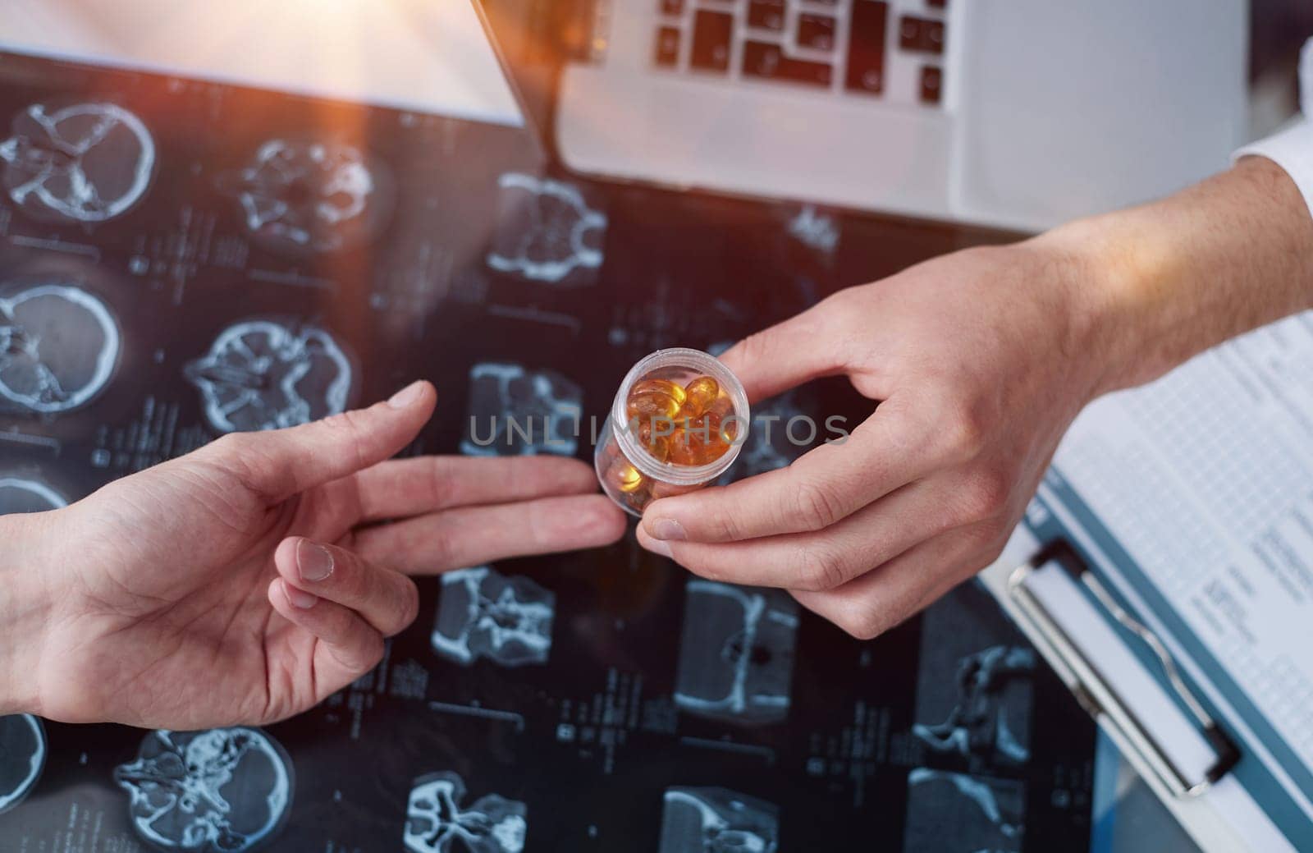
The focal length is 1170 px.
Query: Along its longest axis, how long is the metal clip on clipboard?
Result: 0.106 metres
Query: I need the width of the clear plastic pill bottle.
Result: 0.043 metres
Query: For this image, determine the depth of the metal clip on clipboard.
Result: 0.429 metres
